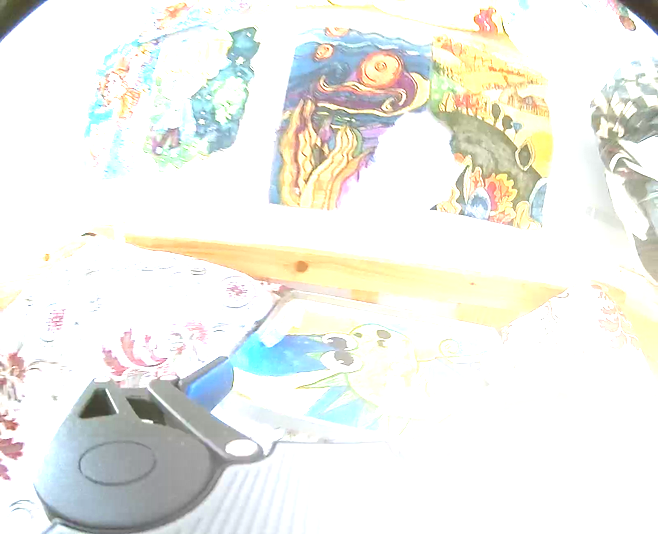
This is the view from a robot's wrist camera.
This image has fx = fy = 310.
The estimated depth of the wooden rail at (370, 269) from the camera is 49.1 cm.
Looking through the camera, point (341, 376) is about 39.0 cm away.
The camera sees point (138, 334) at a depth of 31.9 cm.
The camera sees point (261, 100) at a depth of 48.4 cm.
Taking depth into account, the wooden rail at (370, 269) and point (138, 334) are 35.6 cm apart.
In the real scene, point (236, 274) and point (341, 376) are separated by 22.0 cm, point to point.
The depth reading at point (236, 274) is 45.6 cm.
